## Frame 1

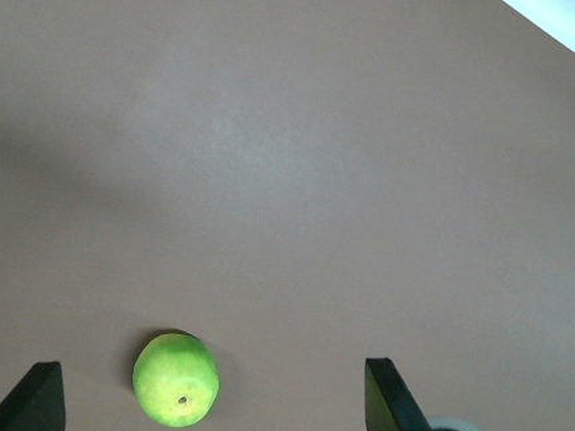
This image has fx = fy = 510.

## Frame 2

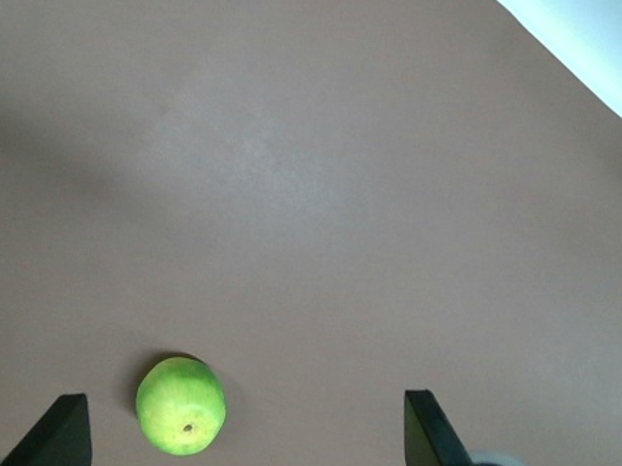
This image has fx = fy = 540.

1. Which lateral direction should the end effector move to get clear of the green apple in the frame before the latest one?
right
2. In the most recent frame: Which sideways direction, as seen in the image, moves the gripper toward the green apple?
left
